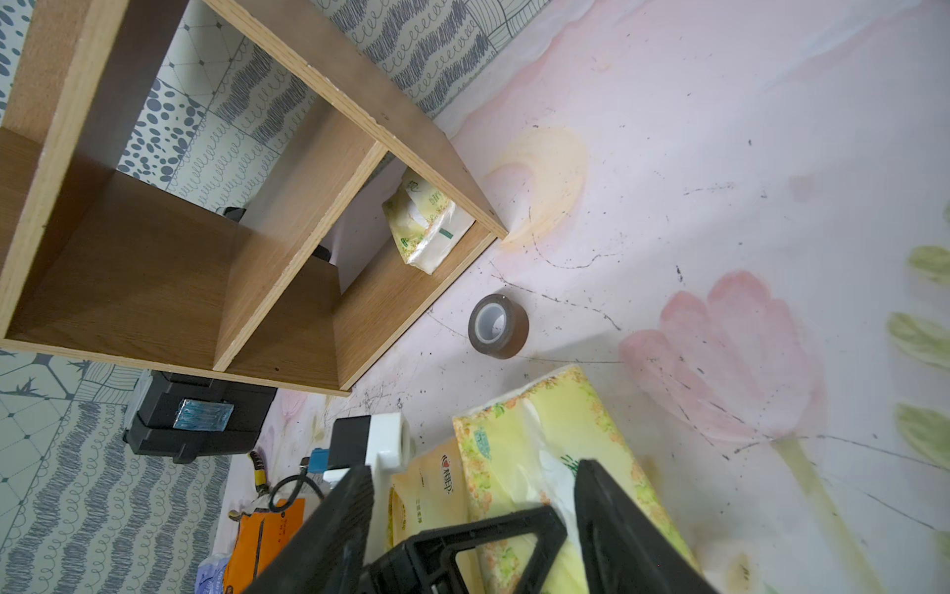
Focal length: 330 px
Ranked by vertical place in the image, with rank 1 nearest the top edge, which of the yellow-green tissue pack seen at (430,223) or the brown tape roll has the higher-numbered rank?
the brown tape roll
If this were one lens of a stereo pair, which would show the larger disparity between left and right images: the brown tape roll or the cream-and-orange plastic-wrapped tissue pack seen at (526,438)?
the cream-and-orange plastic-wrapped tissue pack
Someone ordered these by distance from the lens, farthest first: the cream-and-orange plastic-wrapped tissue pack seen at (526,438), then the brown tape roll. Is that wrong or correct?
wrong
